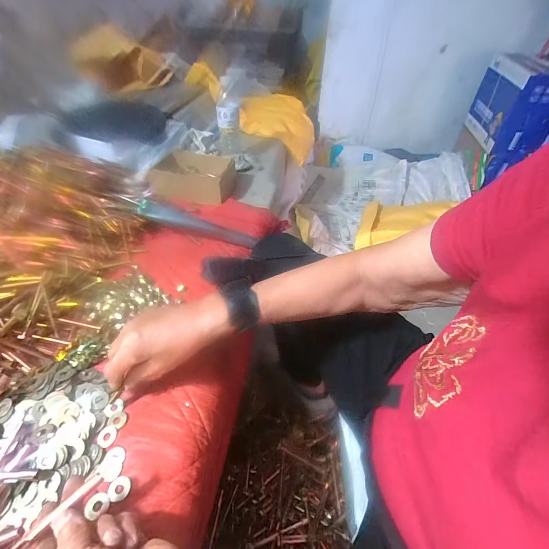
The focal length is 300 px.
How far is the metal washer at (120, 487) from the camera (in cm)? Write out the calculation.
Opposite edges: (119, 476), (119, 502)
Actual size ≈ 2.6 cm
Size in the image = 502 - 476 = 26 px
Depth = focal length × actual size / size in the image = 300 × 2.6 / 26 = 30.0 cm
